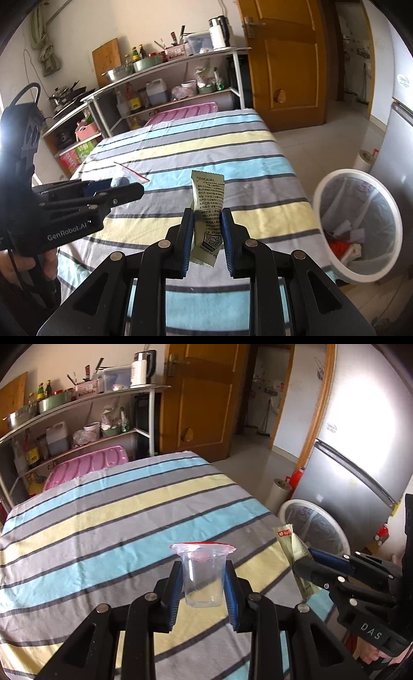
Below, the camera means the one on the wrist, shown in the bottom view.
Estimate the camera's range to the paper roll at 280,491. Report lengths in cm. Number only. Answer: 94.4
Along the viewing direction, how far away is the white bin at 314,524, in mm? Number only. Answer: 446
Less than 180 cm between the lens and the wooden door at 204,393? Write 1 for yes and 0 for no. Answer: 1
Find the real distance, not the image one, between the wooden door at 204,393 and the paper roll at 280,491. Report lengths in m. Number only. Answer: 0.937
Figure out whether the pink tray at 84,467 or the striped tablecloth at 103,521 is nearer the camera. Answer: striped tablecloth
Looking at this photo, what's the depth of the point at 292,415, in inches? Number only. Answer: 72.9
